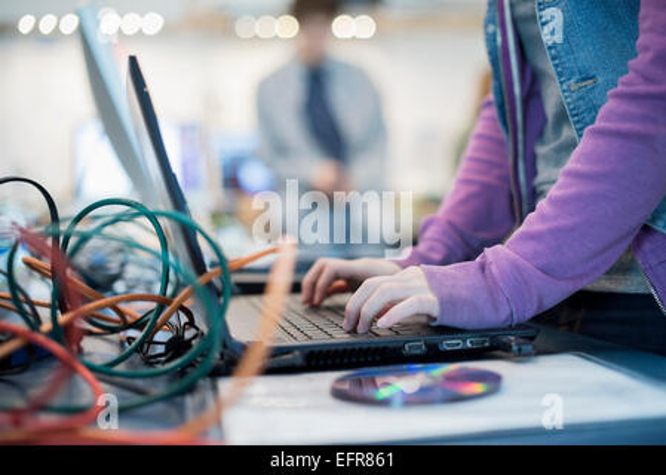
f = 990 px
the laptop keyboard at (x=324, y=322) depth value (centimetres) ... 82.3
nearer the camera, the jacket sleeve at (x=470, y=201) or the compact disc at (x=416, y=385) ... compact disc
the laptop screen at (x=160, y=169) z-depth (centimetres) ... 71.0
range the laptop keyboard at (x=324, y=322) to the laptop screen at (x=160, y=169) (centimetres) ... 20.2
